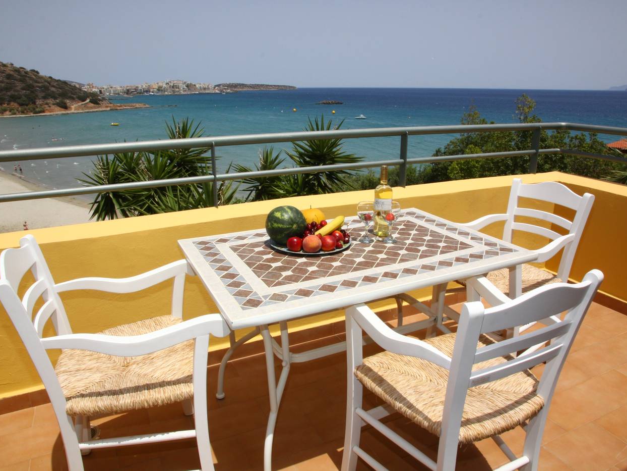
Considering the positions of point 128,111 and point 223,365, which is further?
point 128,111

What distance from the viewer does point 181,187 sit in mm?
4958

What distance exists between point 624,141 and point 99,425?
32131 millimetres

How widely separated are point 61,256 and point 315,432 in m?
1.45

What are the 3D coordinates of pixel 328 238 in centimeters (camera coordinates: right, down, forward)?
(6, 1, 179)

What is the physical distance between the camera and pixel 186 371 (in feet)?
5.30

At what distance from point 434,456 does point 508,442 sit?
0.35 metres

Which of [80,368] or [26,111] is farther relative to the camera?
[26,111]

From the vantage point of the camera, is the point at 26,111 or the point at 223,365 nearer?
the point at 223,365

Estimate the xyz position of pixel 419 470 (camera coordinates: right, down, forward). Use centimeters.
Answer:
(43, 95, 184)

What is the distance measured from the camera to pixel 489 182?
3.32 m

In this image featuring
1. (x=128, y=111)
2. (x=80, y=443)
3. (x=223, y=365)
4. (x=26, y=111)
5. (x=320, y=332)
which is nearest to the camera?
(x=80, y=443)

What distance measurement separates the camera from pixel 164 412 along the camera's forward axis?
223 cm

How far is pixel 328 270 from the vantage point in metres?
1.65

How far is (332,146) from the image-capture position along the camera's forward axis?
582cm

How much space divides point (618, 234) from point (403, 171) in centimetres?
157

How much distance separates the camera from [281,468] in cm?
187

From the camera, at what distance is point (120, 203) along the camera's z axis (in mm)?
4825

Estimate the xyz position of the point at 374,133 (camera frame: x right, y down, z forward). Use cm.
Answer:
(39, -64, 286)

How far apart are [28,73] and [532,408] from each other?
54.9 metres

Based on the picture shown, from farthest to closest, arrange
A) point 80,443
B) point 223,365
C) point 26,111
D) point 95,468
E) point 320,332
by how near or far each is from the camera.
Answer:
point 26,111 > point 320,332 > point 223,365 > point 95,468 > point 80,443

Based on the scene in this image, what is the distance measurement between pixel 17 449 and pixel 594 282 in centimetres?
234

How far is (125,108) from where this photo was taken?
61.9 metres
